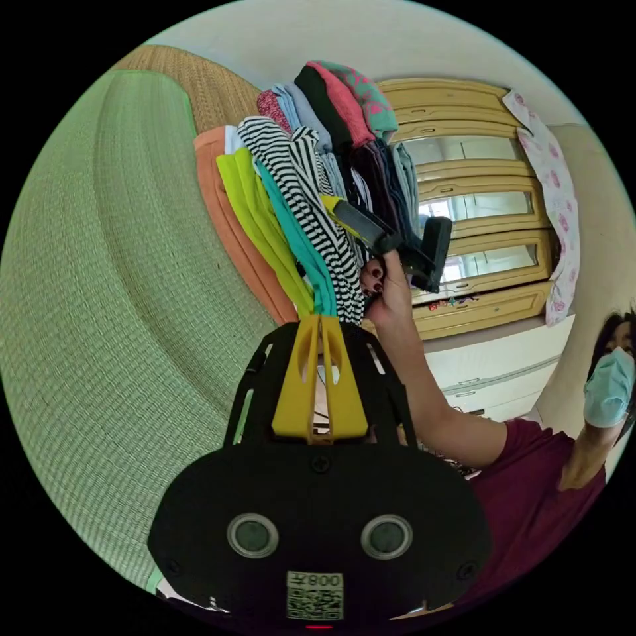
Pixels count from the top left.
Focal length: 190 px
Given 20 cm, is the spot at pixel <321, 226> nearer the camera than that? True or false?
False.
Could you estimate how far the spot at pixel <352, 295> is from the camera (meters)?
0.480 m.
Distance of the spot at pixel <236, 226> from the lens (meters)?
0.395 m.
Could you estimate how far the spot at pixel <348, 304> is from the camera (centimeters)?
48.8 cm.
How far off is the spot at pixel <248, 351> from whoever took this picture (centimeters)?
45.4 cm.
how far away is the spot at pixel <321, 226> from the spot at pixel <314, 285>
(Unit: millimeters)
149 mm.
